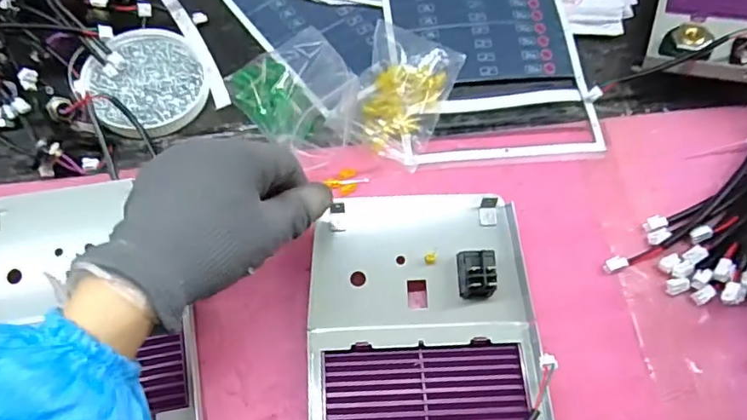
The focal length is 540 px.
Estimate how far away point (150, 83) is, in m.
0.436
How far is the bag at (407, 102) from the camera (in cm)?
43.6
